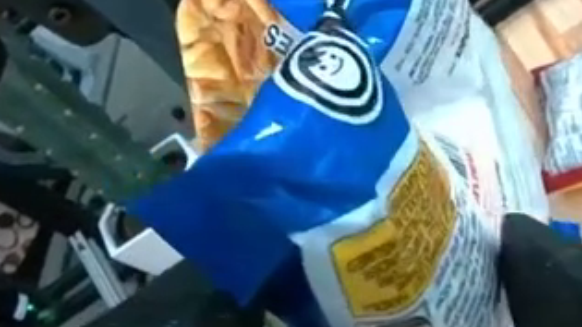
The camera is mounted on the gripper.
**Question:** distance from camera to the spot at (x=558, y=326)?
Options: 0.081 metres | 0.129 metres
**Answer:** 0.081 metres

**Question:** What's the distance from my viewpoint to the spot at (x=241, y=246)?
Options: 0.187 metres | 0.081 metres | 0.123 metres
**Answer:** 0.081 metres

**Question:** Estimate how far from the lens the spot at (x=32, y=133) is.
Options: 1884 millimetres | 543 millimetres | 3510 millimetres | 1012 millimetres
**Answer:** 543 millimetres

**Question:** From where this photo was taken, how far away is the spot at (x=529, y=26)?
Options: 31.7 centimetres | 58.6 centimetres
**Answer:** 58.6 centimetres

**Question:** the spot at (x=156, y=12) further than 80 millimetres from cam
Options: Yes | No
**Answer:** Yes

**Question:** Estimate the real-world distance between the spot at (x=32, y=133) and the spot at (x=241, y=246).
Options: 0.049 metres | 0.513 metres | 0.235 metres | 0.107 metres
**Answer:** 0.513 metres

